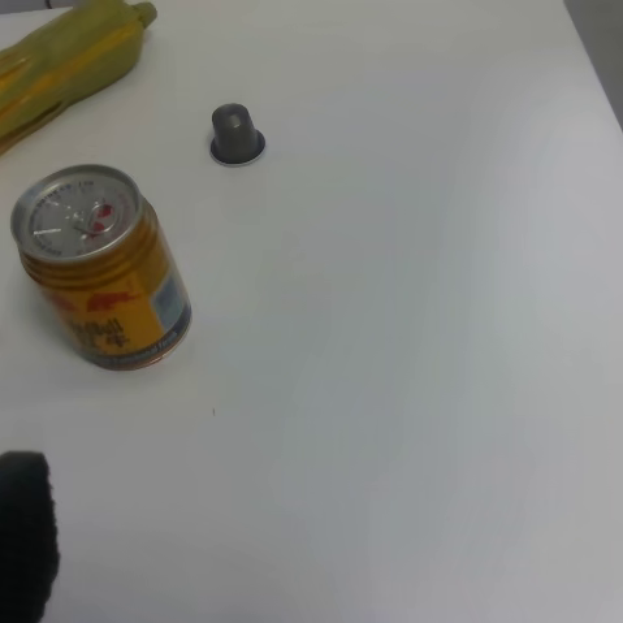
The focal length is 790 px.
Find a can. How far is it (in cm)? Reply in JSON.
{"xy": [102, 268], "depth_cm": 36.3}
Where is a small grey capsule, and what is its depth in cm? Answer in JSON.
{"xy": [236, 135], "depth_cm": 50.7}
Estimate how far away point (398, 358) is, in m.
0.429
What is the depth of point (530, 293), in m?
0.454
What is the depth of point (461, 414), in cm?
40.8
